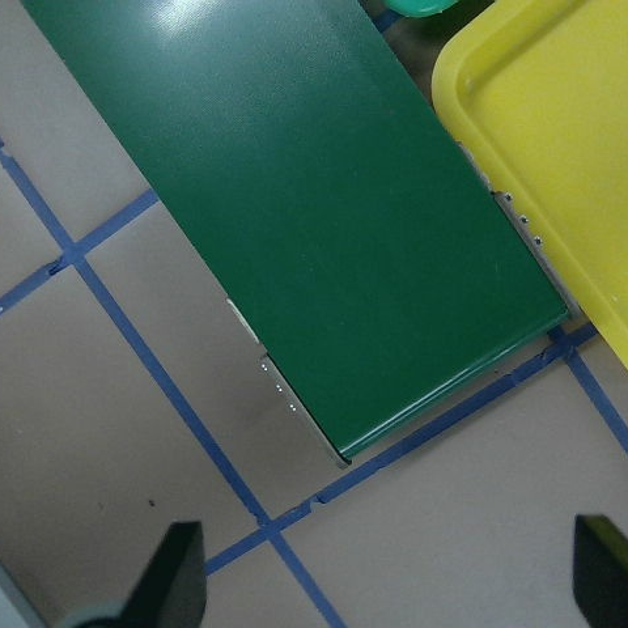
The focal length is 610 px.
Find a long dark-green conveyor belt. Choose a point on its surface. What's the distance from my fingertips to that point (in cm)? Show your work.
Where the fingertips would meet: pixel (385, 533), depth ≈ 16.0 cm
Long dark-green conveyor belt: pixel (280, 131), depth ≈ 32.9 cm
Forward = object depth − fingertip depth = 32.9 − 16.0 = 16.9 cm
Right of the fingertips ≈ -4.4 cm
Down from the fingertips ≈ -15.6 cm
Straight-line distance = √(forward² + right² + down²) = √(16.9² + (-4.4)² + (-15.6)²) = 23.4 cm
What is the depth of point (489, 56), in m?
0.37
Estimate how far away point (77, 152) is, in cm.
41.2
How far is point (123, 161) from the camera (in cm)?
41.0
